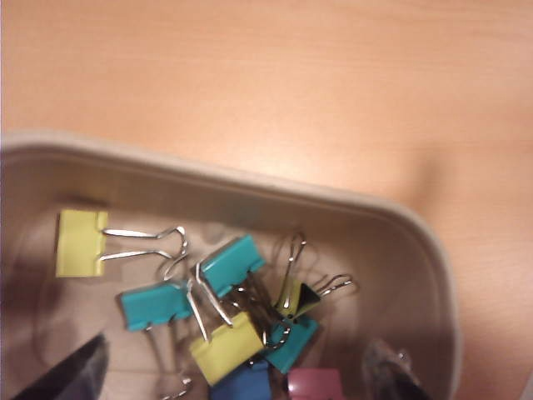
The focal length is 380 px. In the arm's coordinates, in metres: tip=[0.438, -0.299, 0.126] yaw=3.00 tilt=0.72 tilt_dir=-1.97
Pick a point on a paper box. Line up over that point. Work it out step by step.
Paper box: at (274, 193)
Going straight down, the gripper lands at: (217, 321)
Error right in the picture ~ 0.018 m
Error up in the picture ~ 0.050 m
Picture right, in the arm's axes = (cos(yaw), sin(yaw)) = (cos(3.00), sin(3.00)) = (-0.990, 0.141)
Picture up, in the arm's axes = (-sin(yaw), cos(yaw)) = (-0.141, -0.990)
Move = error right * picture right + error up * picture up = 0.018 * (-0.990, 0.141) + 0.050 * (-0.141, -0.990) = (-0.025, -0.047) m
New position = tip + move = (0.438, -0.299) + (-0.025, -0.047) = (0.413, -0.346) m
Distance to move = sqrt((-0.025)**2 + (-0.047)**2) = 0.053 m
Lined up before the move (within 0.02 m)? 0.053 >= 0.02, so no
